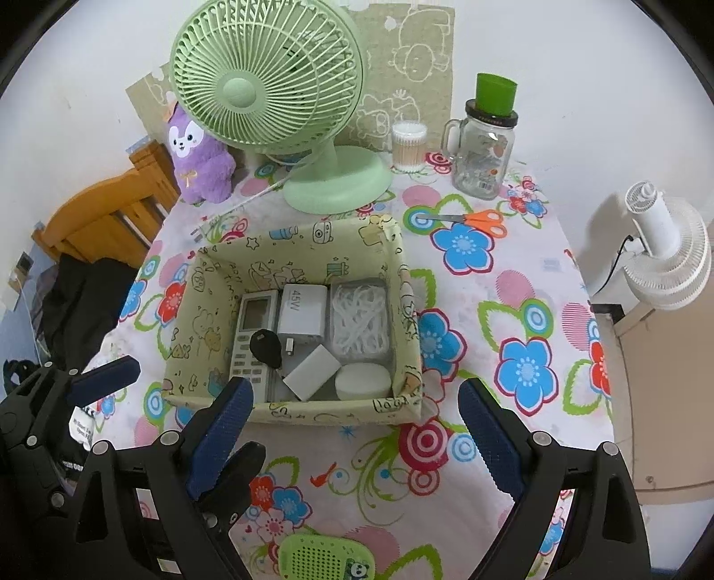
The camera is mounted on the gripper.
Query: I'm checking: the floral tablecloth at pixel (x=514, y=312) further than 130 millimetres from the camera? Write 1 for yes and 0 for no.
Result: 1
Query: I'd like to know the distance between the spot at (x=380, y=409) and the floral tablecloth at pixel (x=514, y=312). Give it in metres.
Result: 0.212 metres.
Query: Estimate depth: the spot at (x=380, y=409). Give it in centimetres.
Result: 15.3 centimetres.
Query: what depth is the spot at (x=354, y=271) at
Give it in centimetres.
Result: 27.4 centimetres.
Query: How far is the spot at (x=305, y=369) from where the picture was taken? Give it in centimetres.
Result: 22.3 centimetres.
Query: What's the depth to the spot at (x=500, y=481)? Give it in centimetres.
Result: 6.7 centimetres.
